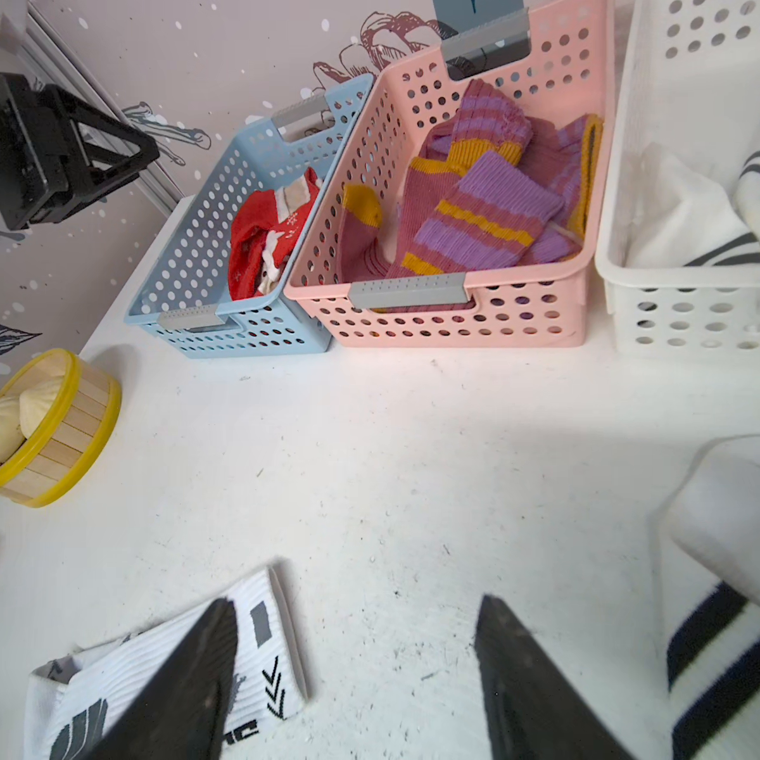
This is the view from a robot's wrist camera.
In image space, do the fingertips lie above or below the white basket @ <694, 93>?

below

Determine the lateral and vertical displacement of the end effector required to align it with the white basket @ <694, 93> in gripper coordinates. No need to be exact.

27cm to the right, 12cm up

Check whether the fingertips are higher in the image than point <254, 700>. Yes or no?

yes

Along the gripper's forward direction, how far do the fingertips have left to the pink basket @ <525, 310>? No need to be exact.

19cm

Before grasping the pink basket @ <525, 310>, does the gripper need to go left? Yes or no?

no

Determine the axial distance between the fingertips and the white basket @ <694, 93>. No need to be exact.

34cm

